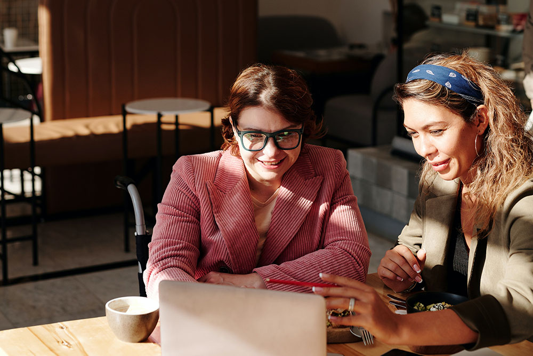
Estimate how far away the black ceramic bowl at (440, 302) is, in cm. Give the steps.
Edges: (406, 304), (467, 298)
True size ≈ 11.5 cm
Apparent size = √((467 - 406)² + (304 - 298)²) = 61 px
Focal length ≈ 1210 px
Depth = focal length · true size / apparent size = 1210 · 11.5 / 61 = 228.1 cm
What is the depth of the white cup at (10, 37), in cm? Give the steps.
Edges: (10, 27), (10, 49)
True size ≈ 11.3 cm
Apparent size = 49 - 27 = 22 px
Depth = focal length · true size / apparent size = 1210 · 11.3 / 22 = 621.5 cm
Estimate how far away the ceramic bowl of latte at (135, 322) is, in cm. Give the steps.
Edges: (106, 318), (158, 318)
True size ≈ 9.6 cm
Apparent size = 158 - 106 = 52 px
Depth = focal length · true size / apparent size = 1210 · 9.6 / 52 = 223.4 cm
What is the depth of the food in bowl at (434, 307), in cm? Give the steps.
Edges: (413, 307), (451, 306)
True size ≈ 7.1 cm
Apparent size = √((451 - 413)² + (307 - 306)²) = 38 px
Depth = focal length · true size / apparent size = 1210 · 7.1 / 38 = 226.1 cm
